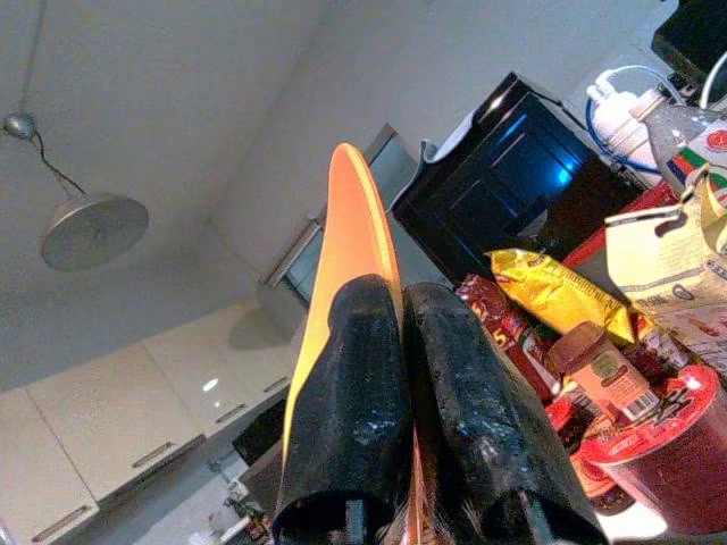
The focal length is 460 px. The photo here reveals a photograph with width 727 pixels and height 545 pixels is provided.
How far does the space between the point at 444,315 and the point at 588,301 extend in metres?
0.460

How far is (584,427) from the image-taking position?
0.460m

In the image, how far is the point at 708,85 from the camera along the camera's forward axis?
20.58 inches

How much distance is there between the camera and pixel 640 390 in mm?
383

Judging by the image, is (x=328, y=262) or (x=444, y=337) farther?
(x=328, y=262)

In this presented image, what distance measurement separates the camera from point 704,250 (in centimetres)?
31.6

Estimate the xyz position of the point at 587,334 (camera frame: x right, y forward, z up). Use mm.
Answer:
(205, 419, -62)

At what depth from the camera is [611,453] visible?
37.4 centimetres

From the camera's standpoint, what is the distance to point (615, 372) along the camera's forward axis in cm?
38.7

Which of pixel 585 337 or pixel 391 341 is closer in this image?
pixel 391 341

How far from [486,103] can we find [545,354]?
345 mm

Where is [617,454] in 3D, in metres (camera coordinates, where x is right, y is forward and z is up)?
(0.203, 0.367, -0.151)

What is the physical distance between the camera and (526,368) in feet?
1.675

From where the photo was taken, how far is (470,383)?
0.202ft

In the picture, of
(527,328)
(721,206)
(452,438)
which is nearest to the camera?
(452,438)

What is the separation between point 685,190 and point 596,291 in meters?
0.132

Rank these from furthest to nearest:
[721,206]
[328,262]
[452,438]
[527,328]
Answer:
1. [527,328]
2. [721,206]
3. [328,262]
4. [452,438]

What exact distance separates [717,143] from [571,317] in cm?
20.0

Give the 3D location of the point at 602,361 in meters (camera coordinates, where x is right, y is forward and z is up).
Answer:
(0.203, 0.390, -0.081)

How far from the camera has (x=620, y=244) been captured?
437 millimetres

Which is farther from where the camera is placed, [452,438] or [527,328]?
[527,328]

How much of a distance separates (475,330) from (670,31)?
812 millimetres

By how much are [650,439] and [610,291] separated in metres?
0.182
